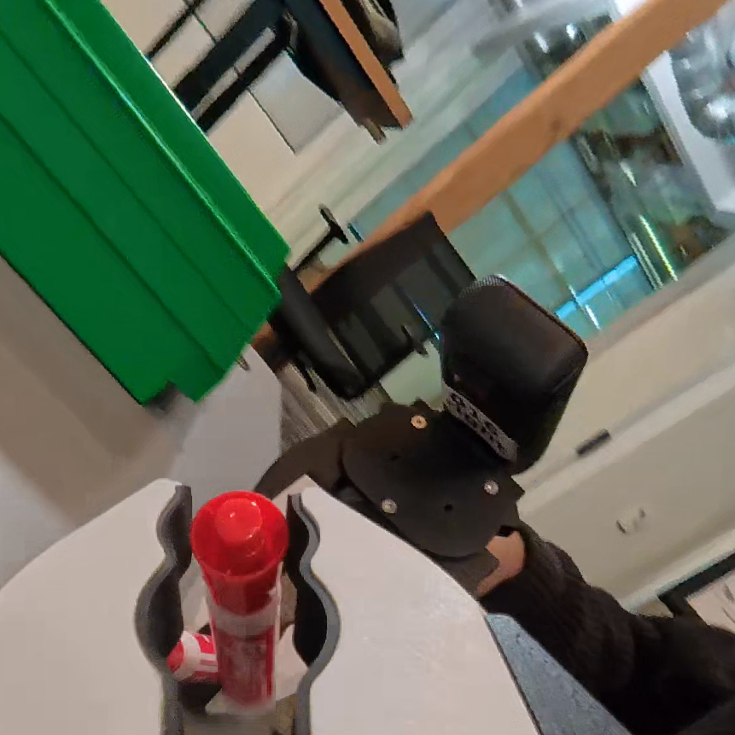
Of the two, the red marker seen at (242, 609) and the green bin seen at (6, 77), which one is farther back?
green bin
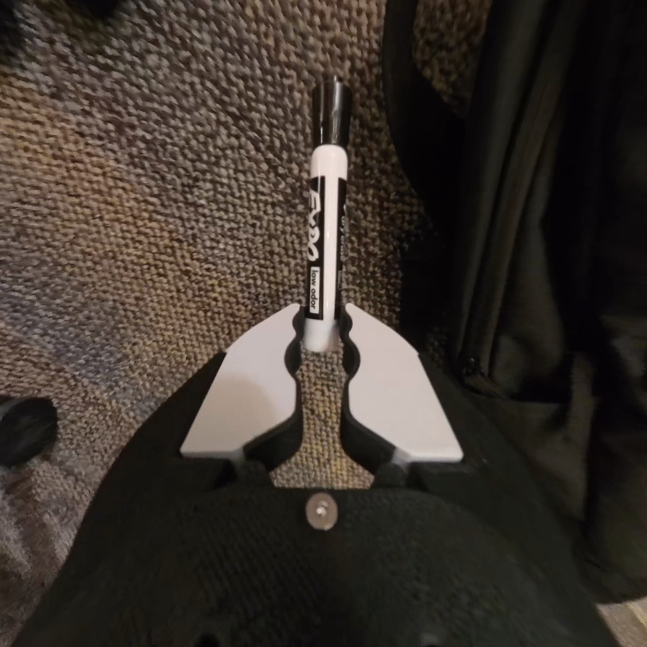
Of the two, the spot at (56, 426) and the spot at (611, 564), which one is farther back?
spot at (56, 426)
